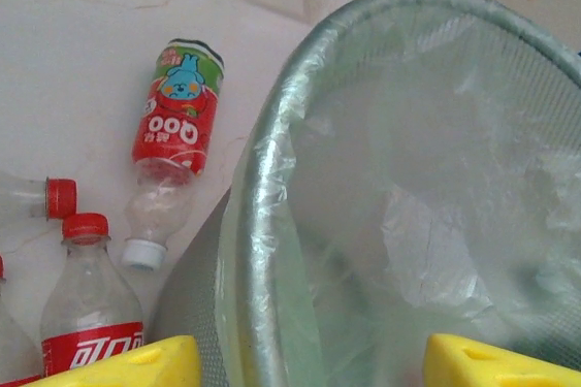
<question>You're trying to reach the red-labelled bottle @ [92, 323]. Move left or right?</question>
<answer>left</answer>
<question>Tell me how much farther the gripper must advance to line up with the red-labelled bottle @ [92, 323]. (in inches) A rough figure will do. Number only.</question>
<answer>5</answer>
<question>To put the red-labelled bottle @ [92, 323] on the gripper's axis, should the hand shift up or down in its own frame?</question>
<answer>down</answer>
